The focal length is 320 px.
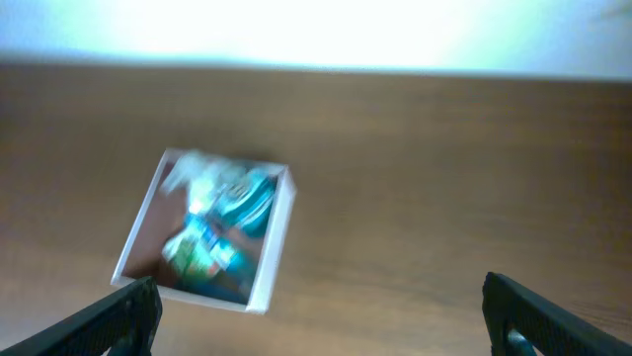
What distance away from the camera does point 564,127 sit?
0.539m

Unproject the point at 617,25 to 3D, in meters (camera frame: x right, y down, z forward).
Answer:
(0.442, -0.220, 0.463)

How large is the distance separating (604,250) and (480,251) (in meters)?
0.172

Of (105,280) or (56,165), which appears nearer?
(105,280)

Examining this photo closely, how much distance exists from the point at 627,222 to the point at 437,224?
27.2 cm

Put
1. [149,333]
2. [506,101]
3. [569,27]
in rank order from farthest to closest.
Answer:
1. [506,101]
2. [569,27]
3. [149,333]

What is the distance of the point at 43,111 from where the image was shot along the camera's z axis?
0.664 meters

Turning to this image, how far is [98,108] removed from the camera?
65.5 cm

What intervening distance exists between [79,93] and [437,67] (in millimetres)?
736

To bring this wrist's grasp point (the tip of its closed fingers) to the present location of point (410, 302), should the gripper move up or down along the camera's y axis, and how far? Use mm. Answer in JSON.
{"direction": "down", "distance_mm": 143}

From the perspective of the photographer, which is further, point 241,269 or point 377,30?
point 377,30

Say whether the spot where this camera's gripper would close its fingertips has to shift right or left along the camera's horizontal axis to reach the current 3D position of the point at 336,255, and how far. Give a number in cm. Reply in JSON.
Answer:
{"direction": "right", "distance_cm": 3.5}

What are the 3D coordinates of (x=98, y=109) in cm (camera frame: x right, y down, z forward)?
(-44.2, -13.9, 65.3)

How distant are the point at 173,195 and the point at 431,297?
424mm

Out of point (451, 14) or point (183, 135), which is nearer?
point (451, 14)

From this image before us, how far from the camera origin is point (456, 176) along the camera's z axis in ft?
1.713

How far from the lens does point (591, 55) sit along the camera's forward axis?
516 millimetres

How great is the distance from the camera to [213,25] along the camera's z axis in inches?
23.30

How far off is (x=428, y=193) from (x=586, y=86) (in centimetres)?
36.1

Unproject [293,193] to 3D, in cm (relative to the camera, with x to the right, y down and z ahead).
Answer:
(-3.2, 2.7, 52.8)

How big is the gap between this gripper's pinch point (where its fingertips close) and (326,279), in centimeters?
40.0

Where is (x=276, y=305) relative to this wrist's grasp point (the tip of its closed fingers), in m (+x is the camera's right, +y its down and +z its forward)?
(-0.054, 0.153, 0.373)

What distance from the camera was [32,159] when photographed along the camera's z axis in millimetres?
615

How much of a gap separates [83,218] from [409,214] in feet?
1.821

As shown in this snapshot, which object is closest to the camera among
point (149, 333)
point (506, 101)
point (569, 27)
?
point (149, 333)

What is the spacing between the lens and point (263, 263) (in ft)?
1.333

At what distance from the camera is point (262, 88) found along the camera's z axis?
0.634 metres
